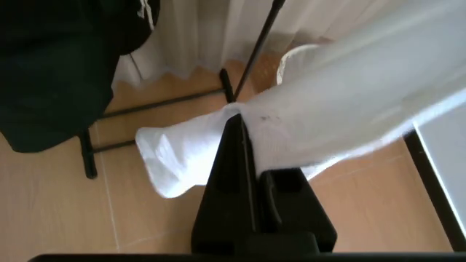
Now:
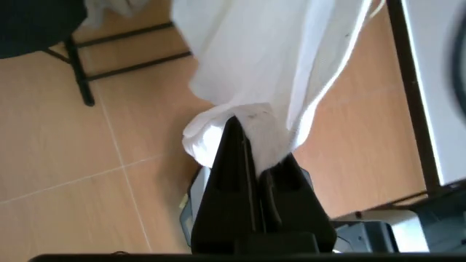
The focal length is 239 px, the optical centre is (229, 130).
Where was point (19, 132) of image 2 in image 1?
[10, 208]
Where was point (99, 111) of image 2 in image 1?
[100, 183]
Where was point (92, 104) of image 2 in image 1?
[95, 176]
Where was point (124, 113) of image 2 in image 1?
[126, 186]
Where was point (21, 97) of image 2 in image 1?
[22, 170]
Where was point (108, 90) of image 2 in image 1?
[113, 162]
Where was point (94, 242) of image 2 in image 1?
out of view
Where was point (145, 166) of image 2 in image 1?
[143, 246]
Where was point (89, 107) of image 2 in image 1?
[91, 180]
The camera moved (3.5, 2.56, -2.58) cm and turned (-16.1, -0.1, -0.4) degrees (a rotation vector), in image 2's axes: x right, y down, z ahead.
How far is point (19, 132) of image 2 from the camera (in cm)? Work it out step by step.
Match in image 1: (10, 208)
Lens distortion: small
Without the rotation = (10, 208) rotated by (16.1, 0.1, 0.4) degrees = (21, 137)
Parallax in y = 137 - 132 = 5 px, too small to triangulate
Depth by eye ~ 112.1 cm
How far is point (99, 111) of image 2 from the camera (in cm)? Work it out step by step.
Match in image 1: (100, 183)
Lens distortion: small
Without the rotation = (100, 183) rotated by (16.1, 0.1, 0.4) degrees = (103, 114)
Parallax in x = 103 - 99 = 4 px, too small to triangulate
Depth by eye ~ 117.9 cm
